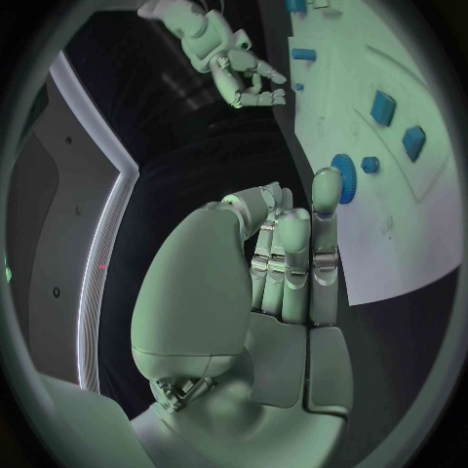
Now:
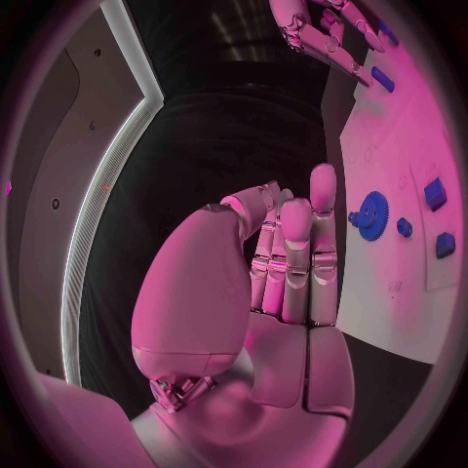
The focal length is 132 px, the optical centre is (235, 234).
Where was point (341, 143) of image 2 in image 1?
[297, 136]
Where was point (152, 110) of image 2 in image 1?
[130, 182]
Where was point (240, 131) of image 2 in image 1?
[212, 171]
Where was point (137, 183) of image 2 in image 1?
[131, 254]
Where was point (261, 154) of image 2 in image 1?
[236, 183]
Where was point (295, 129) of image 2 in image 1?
[260, 146]
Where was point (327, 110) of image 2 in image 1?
[279, 115]
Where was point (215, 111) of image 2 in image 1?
[186, 163]
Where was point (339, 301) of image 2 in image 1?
[342, 276]
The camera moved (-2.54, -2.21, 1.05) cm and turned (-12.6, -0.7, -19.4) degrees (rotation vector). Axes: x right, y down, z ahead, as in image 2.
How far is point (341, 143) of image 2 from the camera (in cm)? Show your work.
In image 1: (297, 136)
Lens distortion: too large to triangulate
Estimated depth ≈ 25.1 cm
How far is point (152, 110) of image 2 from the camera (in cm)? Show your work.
In image 1: (130, 182)
Lens distortion: too large to triangulate
Estimated depth ≈ 98.2 cm
